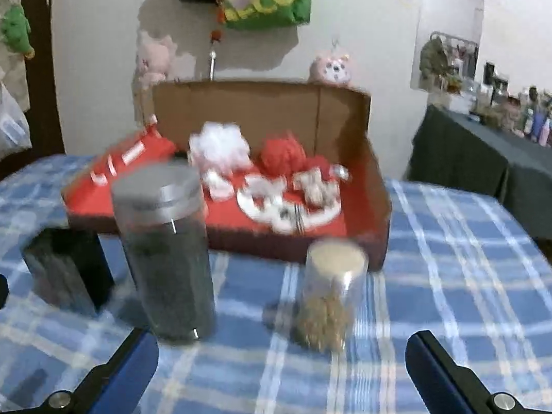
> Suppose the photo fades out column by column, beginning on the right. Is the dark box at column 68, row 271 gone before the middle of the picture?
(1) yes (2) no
2
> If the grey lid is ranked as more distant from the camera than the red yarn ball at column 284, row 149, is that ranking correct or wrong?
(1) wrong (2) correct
1
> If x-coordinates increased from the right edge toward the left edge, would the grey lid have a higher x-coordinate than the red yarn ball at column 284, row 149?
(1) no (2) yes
2
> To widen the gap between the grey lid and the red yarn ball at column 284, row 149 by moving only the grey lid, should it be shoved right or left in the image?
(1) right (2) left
2
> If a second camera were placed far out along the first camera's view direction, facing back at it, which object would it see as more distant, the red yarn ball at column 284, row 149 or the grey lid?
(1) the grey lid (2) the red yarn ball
1
